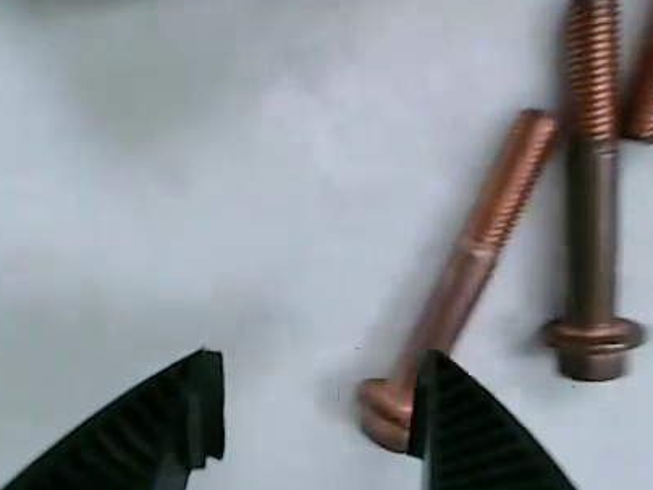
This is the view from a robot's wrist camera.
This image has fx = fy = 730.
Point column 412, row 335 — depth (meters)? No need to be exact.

roughly 0.17 meters

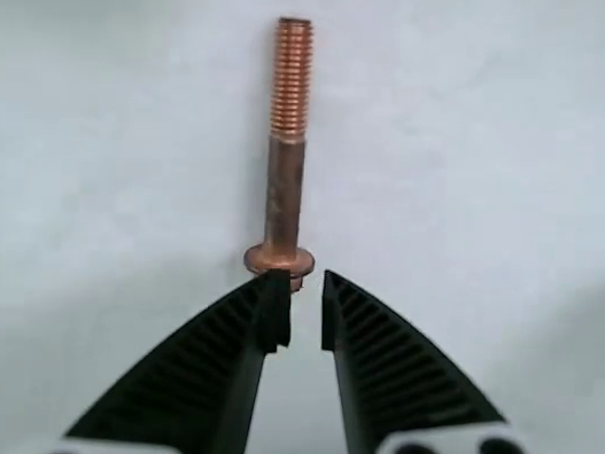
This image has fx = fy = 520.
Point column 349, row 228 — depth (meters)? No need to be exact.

roughly 0.17 meters

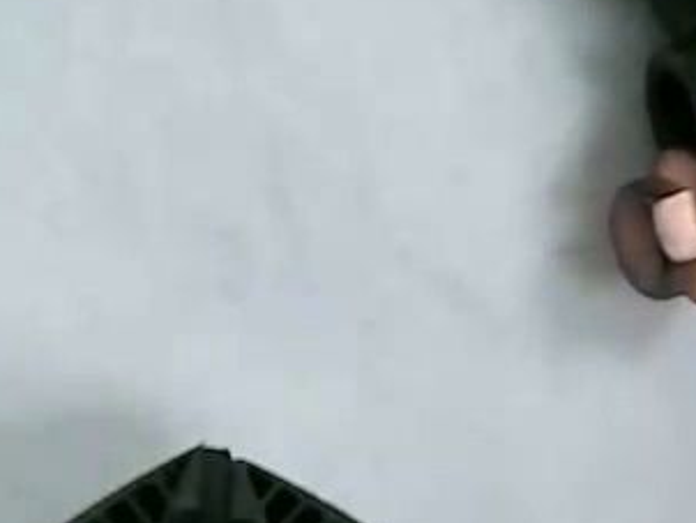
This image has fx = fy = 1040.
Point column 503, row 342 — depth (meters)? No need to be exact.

roughly 0.14 meters

